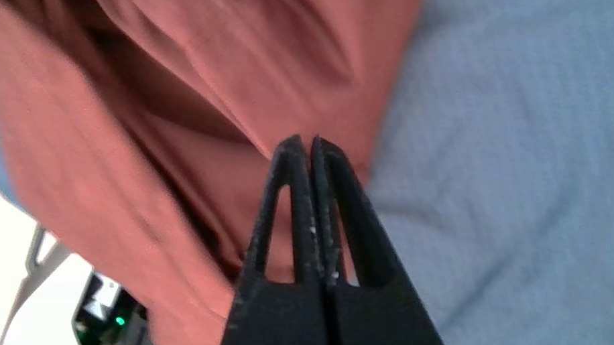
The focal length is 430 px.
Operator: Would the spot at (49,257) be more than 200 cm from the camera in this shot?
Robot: No.
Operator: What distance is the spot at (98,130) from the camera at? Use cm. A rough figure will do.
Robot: About 18 cm.
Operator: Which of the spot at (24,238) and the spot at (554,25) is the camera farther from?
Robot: The spot at (24,238).
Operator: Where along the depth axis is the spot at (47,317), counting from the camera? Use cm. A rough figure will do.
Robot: About 76 cm.
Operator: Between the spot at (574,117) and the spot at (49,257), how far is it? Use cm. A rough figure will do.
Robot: About 82 cm.
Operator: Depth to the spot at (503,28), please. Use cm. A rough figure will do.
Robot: About 23 cm.
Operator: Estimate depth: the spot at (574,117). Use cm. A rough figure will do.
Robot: About 24 cm.
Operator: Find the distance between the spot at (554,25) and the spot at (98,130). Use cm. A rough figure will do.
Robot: About 23 cm.
